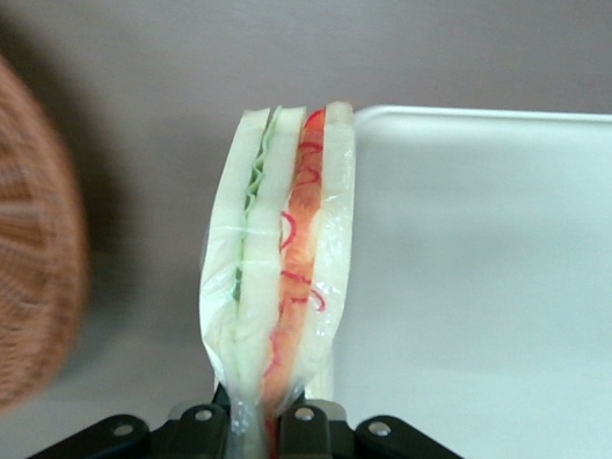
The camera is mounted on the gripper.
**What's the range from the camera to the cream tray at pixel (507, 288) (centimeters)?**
28.1

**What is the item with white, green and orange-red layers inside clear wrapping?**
A sandwich

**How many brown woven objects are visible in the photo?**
One

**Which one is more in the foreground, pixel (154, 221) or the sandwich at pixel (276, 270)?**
sandwich at pixel (276, 270)

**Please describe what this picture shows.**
A black gripper holds a plastic-wrapped sandwich above a grey surface, with a white tray on the right and part of a round brown woven basket on the left.

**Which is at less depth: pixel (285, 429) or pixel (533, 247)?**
pixel (285, 429)

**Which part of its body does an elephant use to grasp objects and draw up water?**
An elephant uses its trunk.

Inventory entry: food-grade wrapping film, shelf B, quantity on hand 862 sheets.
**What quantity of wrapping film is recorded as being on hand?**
The recorded quantity on hand is 862 sheets.

